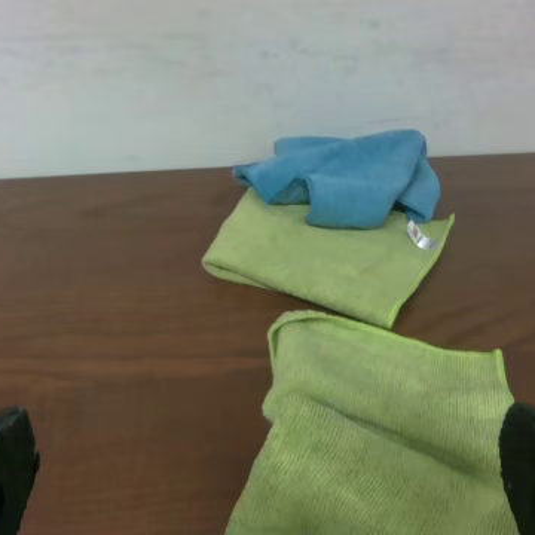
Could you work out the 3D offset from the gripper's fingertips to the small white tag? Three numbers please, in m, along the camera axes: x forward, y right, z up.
0.346, 0.150, 0.055

